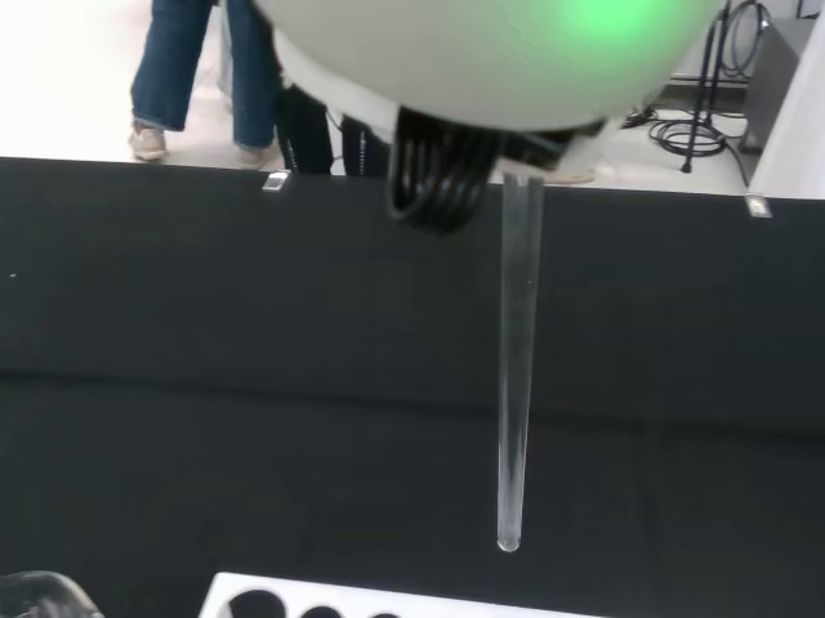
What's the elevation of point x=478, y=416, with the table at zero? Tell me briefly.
It's 0.0 in up.

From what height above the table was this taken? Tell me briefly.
The camera is at 16.4 in.

